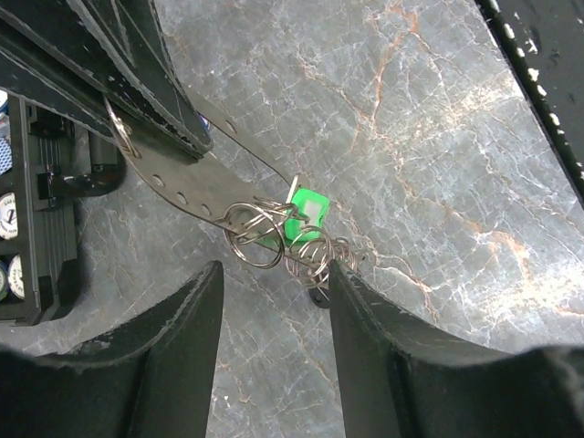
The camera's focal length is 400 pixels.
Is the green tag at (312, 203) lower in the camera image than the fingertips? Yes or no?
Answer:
No
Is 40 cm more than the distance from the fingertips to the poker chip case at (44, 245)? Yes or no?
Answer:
Yes
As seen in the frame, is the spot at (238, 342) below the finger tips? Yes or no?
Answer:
Yes
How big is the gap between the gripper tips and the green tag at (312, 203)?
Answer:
31 mm
